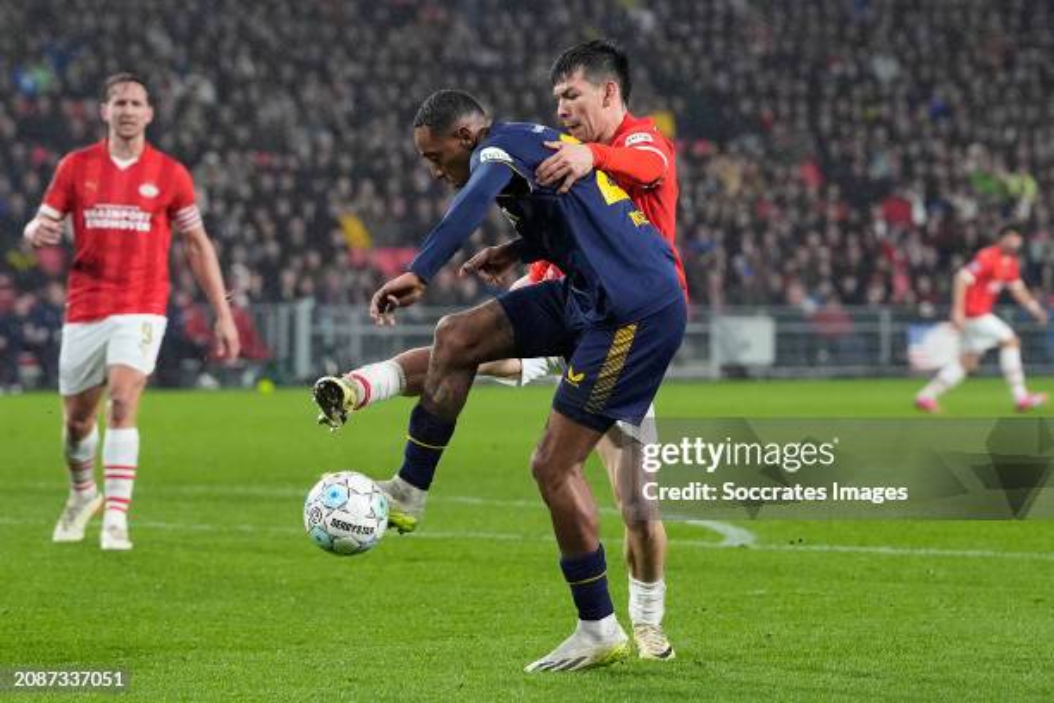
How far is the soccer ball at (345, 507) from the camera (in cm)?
1304.7
